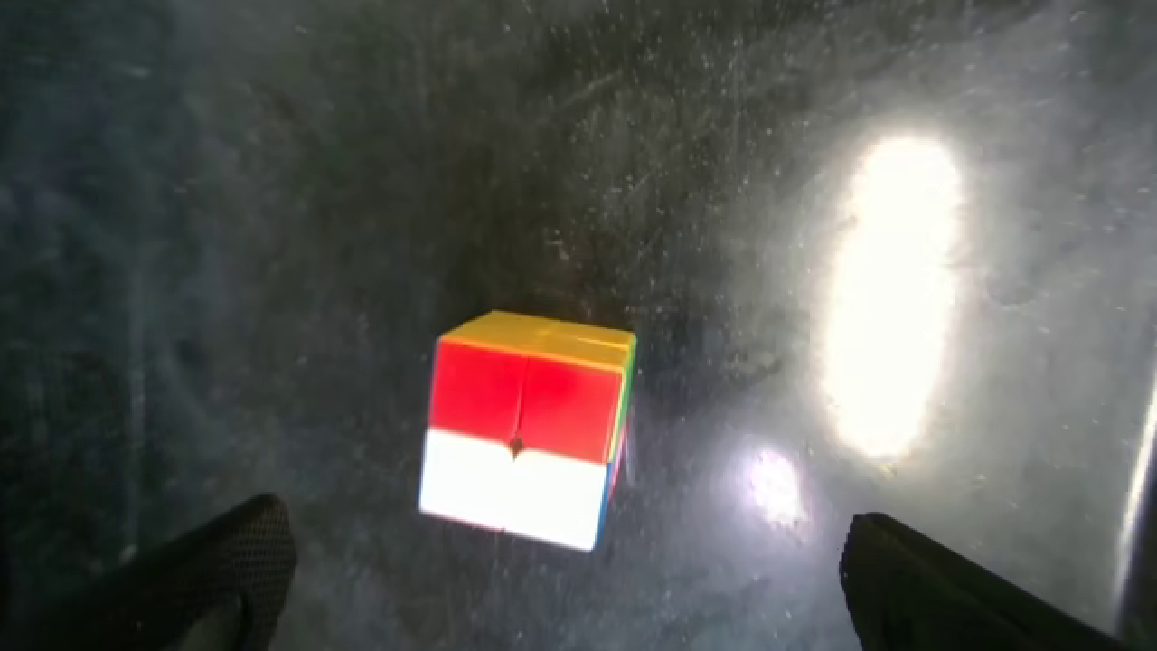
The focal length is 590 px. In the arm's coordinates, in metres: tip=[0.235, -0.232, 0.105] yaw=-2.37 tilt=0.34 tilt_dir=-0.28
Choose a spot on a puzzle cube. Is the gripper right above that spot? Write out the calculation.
Puzzle cube: at (532, 373)
Spot straight below the gripper: (619, 402)
Offset right in the picture ≈ -0.023 m
Offset up in the picture ≈ 0.006 m
Picture right, in the arm's axes = (cos(yaw), sin(yaw)) = (cos(-2.37), sin(-2.37)) = (-0.717, -0.697)
Picture up, in the arm's axes = (-sin(yaw), cos(yaw)) = (0.697, -0.717)
Move = offset right × picture right + offset up × picture up = -0.023 × (-0.717, -0.697) + 0.006 × (0.697, -0.717) = (0.021, 0.012) m
Goal = tip + move = (0.235, -0.232) + (0.021, 0.012) = (0.256, -0.220) m
Length of the move = √(0.021² + 0.012²) = 0.024 m
Lined up (within 0.02 m)? 0.024 ≥ 0.02, so no
